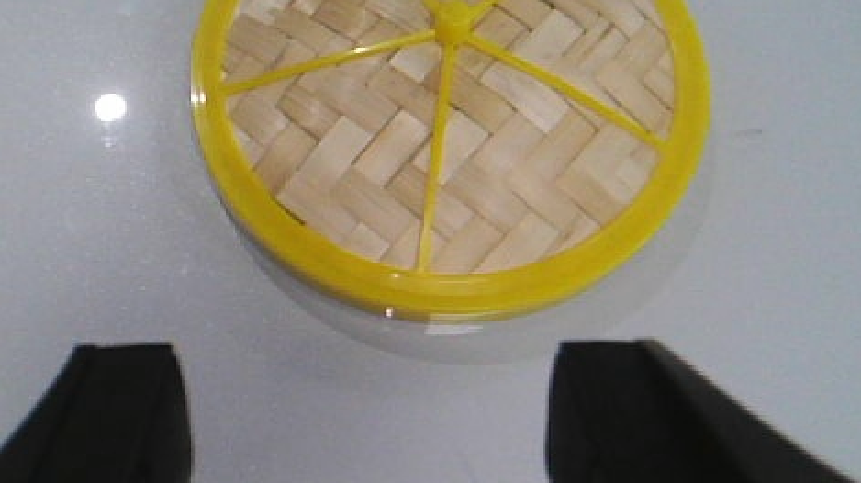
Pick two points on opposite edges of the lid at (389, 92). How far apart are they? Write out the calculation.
Actual span: about 21.6 cm
Edge pixels: (193, 92), (707, 92)
Apparent span = 707 - 193 = 514 px
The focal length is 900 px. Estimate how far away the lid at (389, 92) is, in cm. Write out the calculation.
Distance = focal length * actual span / apparent span = 900 * 21.6 / 514 = 37.8 cm
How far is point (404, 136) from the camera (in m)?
0.355
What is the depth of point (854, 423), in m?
0.342
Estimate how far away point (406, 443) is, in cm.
33.6
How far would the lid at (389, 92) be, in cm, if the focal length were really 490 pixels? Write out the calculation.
Distance = focal length * actual span / apparent span = 490 * 21.6 / 514 = 20.6 cm
